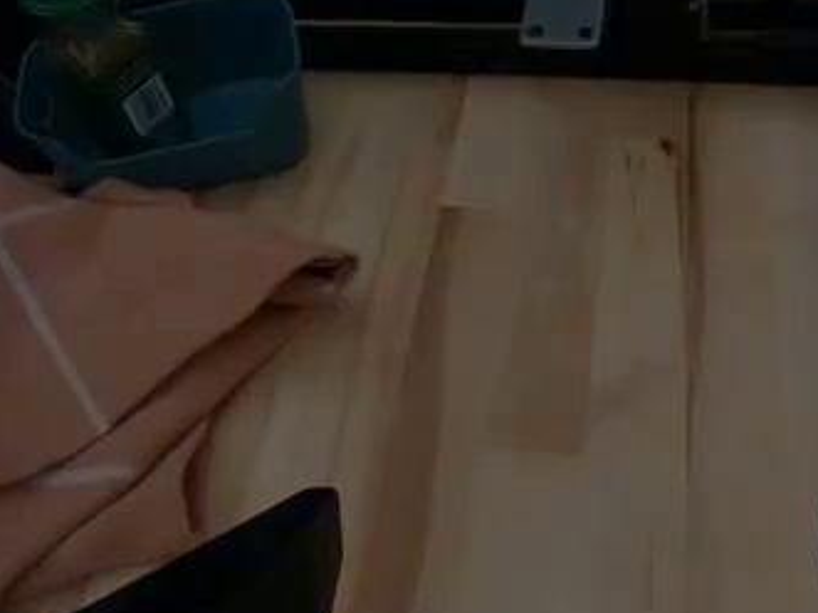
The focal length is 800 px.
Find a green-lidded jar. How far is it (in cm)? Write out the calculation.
Pixel: (97, 45)
Opposite edges: (68, 79), (144, 38)
Apparent size = √((144 - 68)² + (79 - 38)²) = 86 px
True size ≈ 4.5 cm
Depth = focal length · true size / apparent size = 800 · 4.5 / 86 = 41.9 cm
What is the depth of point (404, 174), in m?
0.48
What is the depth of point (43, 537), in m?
0.34
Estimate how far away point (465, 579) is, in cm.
34.2
